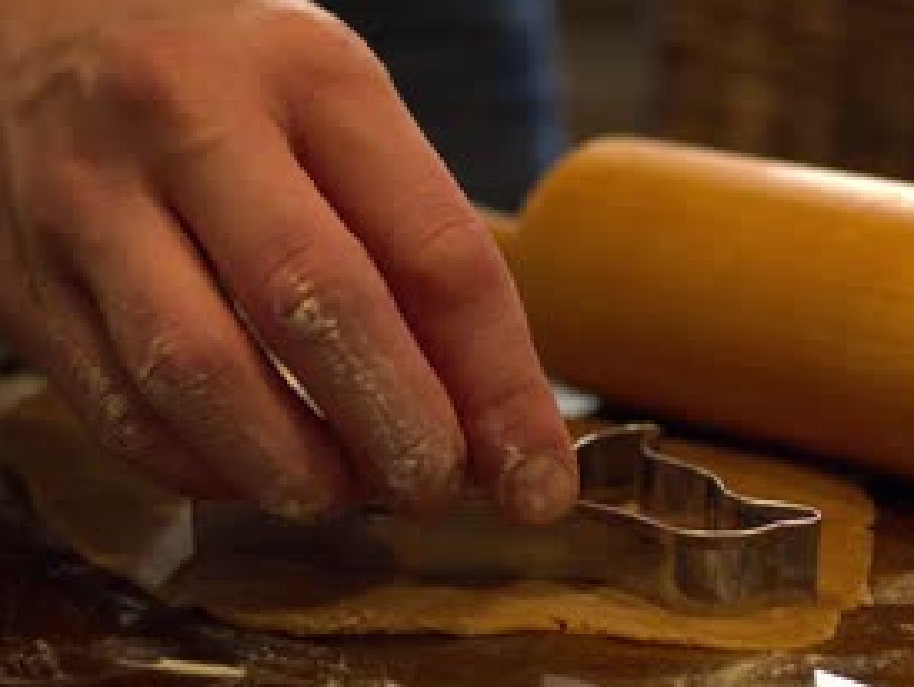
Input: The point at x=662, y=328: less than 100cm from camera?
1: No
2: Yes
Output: 2
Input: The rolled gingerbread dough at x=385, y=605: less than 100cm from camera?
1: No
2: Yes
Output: 2
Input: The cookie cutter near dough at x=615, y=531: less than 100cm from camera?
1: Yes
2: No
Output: 1
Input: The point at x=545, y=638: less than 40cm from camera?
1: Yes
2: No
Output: 2
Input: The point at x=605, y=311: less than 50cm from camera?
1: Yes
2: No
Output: 2
